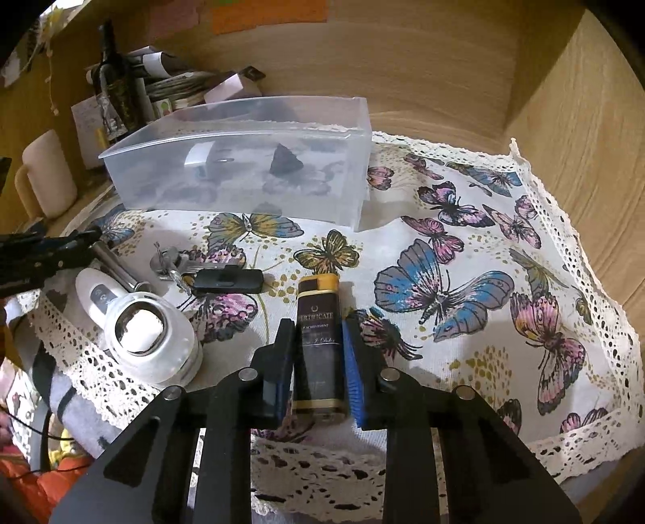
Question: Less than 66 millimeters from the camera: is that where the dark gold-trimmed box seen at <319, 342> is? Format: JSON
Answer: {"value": false}

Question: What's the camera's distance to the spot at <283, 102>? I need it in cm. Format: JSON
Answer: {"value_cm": 25.5}

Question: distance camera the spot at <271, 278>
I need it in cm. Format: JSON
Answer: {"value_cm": 15.5}

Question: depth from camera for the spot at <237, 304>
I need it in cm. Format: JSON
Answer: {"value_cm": 14.1}

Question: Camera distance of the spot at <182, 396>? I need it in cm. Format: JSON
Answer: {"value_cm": 6.2}

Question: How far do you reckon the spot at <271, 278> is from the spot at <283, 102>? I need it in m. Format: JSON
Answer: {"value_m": 0.231}

